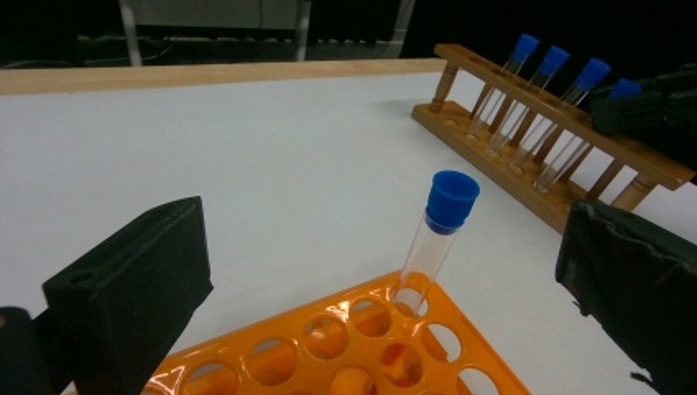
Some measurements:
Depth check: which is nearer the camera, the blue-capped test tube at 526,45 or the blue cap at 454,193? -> The blue cap.
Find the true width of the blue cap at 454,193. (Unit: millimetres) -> 15 mm.
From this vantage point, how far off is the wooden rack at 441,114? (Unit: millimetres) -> 410 mm.
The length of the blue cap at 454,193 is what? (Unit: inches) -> 1 in.
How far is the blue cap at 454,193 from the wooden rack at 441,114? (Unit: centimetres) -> 31 cm.
